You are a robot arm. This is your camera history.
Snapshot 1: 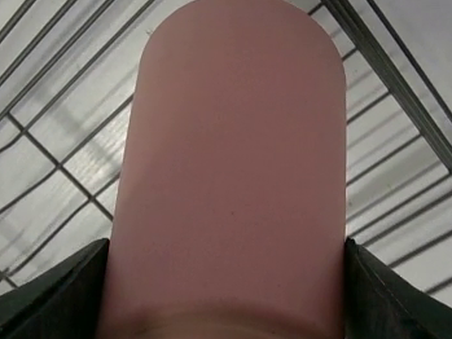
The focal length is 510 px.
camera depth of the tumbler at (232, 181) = 0.123 m
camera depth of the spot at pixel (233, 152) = 0.128 m
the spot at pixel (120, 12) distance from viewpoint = 0.306 m
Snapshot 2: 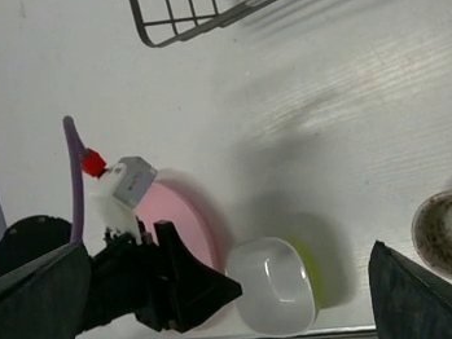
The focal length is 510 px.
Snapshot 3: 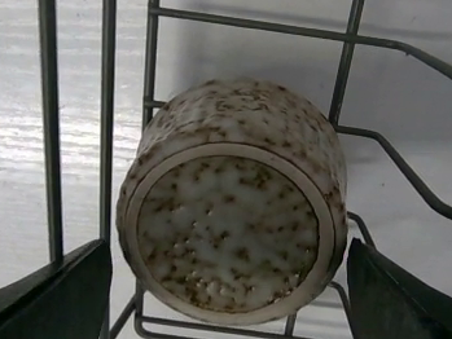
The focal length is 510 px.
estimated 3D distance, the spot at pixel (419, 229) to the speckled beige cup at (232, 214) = 0.105 m
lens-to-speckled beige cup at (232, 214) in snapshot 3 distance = 0.137 m
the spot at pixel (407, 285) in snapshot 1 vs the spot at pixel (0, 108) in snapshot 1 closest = The spot at pixel (407, 285) in snapshot 1
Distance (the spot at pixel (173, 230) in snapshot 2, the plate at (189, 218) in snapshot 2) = 0.180 m
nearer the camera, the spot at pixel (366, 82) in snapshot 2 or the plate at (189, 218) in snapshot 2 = The spot at pixel (366, 82) in snapshot 2
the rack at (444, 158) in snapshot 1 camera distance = 0.305 m
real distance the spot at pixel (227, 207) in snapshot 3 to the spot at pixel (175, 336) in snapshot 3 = 0.121 m
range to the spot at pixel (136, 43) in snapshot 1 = 0.312 m
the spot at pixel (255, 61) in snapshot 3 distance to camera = 0.184 m
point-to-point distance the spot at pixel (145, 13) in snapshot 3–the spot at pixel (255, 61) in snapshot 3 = 0.042 m
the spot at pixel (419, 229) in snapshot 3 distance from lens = 0.207 m
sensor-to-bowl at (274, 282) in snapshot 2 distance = 0.562 m
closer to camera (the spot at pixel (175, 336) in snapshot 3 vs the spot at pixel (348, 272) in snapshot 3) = The spot at pixel (348, 272) in snapshot 3
